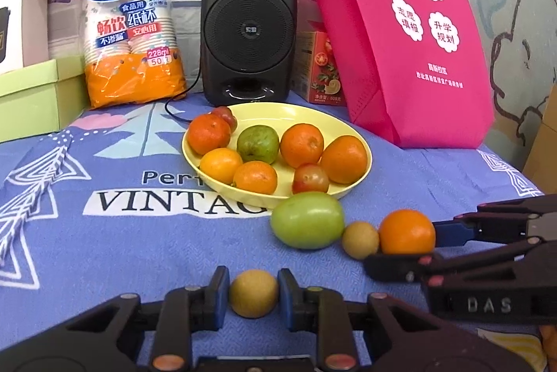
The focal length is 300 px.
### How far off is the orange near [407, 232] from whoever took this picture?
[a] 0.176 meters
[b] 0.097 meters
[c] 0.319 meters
[a] 0.176 meters

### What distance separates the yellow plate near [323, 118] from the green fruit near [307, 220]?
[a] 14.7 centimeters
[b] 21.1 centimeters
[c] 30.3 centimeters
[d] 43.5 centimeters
[b] 21.1 centimeters

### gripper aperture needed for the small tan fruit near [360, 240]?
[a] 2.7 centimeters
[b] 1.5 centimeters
[a] 2.7 centimeters

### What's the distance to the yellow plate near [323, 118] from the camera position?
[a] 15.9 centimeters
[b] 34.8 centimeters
[b] 34.8 centimeters

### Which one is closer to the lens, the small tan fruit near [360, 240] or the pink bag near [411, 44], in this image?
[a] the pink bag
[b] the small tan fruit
[b] the small tan fruit

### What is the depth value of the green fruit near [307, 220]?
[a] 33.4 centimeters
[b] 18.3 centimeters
[b] 18.3 centimeters

